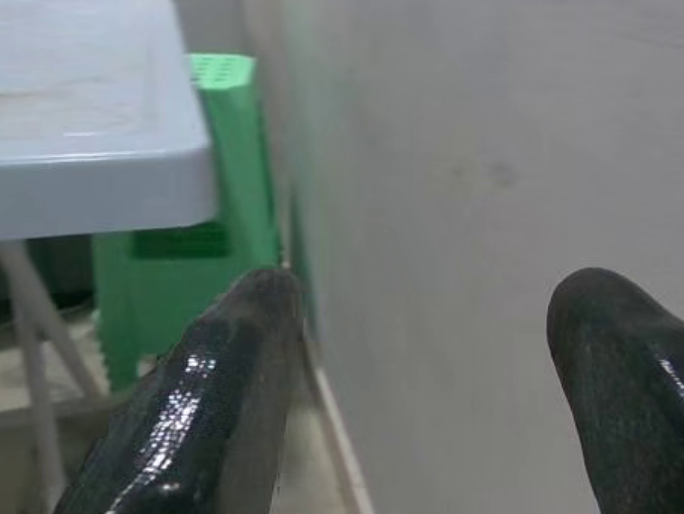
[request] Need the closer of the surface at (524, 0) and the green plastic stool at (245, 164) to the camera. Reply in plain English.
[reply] The surface at (524, 0) is closest.
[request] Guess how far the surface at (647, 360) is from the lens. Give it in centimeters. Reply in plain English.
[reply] Maybe 7.0 centimeters.
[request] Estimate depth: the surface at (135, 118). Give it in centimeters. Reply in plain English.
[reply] That's 36.7 centimeters.
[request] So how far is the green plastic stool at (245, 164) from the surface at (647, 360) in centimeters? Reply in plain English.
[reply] Best guess: 94.0 centimeters.
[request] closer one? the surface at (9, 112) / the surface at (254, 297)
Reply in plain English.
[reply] Pretty sure it's the surface at (254, 297).
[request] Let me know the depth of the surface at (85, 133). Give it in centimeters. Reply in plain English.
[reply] Depth: 33.9 centimeters.
